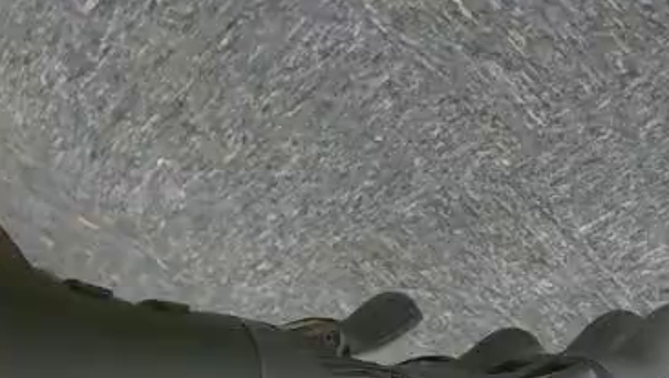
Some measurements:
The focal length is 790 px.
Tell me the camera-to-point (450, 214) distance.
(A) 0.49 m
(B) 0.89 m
B

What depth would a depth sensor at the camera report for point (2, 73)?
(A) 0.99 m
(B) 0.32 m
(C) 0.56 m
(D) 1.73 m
A

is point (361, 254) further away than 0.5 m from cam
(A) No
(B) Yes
B

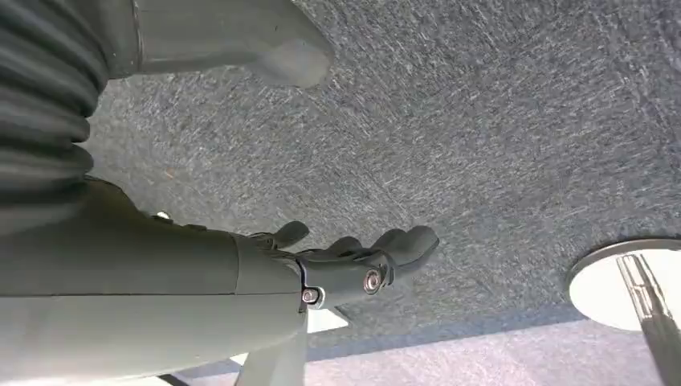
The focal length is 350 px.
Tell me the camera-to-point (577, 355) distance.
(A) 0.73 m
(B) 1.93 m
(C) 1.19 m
C

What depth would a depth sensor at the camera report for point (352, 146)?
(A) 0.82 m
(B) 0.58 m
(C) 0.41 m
A

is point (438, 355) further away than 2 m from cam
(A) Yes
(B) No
B

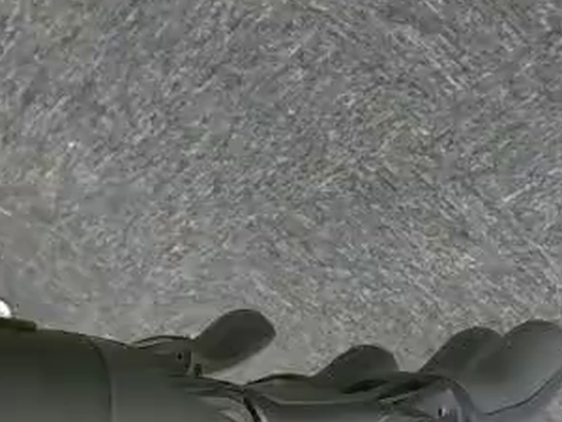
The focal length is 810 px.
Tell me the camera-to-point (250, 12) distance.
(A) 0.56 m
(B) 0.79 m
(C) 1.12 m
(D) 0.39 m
B

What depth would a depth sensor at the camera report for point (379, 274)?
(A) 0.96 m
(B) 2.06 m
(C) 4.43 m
A

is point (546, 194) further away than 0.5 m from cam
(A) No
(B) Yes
B

